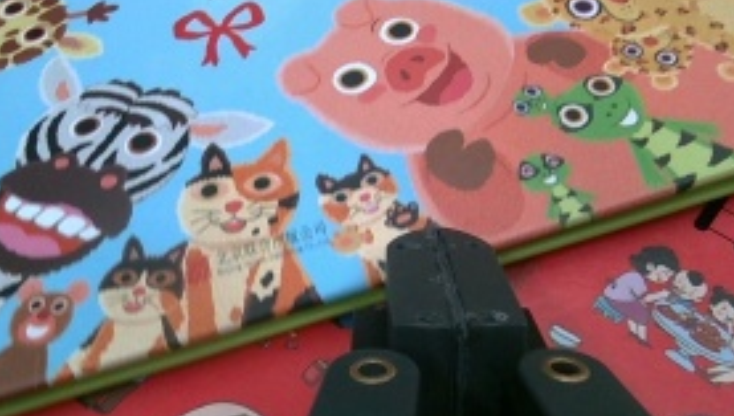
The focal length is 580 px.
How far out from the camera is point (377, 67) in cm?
12.7

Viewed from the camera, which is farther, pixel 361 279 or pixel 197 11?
pixel 197 11

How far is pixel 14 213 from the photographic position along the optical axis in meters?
0.107

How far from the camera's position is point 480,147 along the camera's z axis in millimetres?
108

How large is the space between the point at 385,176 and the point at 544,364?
50mm

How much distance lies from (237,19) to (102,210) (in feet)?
0.203

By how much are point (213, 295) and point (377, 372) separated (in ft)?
0.150

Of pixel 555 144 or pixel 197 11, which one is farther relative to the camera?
pixel 197 11

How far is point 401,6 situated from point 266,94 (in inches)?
1.61

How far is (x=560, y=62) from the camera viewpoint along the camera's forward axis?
122 millimetres

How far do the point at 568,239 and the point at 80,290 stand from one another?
0.303 feet

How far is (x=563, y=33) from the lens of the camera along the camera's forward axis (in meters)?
0.128

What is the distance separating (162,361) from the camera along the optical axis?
105mm

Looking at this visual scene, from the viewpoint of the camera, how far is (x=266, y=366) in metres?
0.109

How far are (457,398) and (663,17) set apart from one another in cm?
10.4

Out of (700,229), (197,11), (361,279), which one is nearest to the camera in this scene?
(361,279)

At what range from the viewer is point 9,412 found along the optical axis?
10.3 cm

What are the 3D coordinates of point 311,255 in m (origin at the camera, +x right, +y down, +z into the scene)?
(-0.009, 0.008, 0.099)

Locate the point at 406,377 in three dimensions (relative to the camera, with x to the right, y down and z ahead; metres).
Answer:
(0.004, 0.019, 0.063)

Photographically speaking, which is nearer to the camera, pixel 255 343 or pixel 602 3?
pixel 255 343

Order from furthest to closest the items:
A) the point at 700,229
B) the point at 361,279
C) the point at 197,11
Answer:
the point at 197,11, the point at 700,229, the point at 361,279

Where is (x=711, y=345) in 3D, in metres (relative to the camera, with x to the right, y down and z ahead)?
(0.065, 0.026, 0.104)

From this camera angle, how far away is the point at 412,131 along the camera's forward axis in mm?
113
